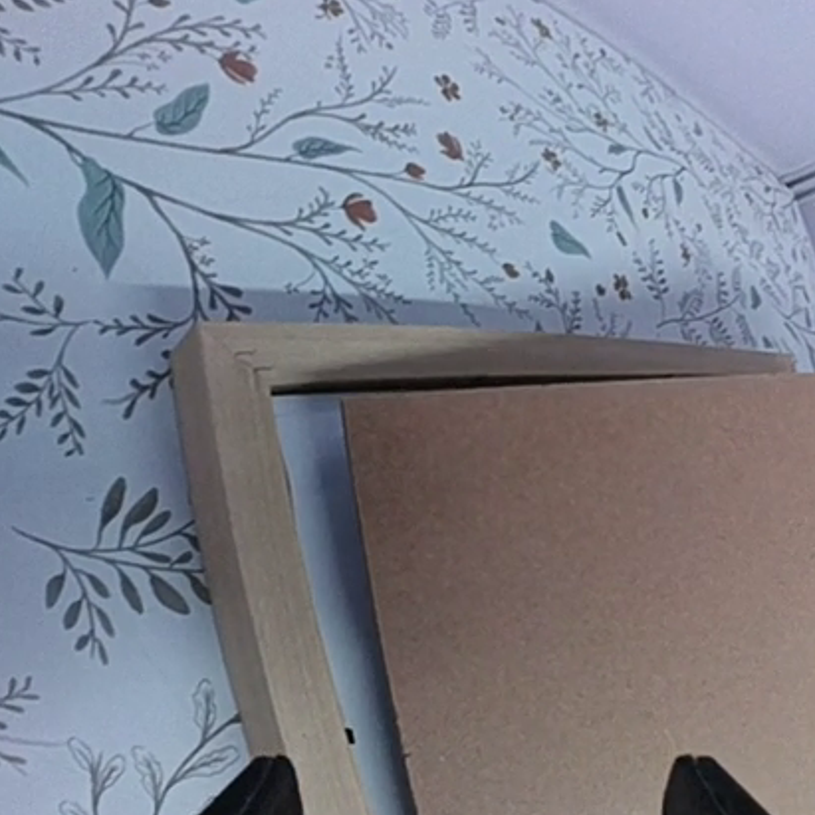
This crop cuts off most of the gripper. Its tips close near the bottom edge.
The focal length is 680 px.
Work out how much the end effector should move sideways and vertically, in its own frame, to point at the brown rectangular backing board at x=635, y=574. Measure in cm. Move the gripper 4.8 centimeters right and 3.8 centimeters down.
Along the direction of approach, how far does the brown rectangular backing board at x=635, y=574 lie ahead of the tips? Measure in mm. About 109 millimeters along the axis.
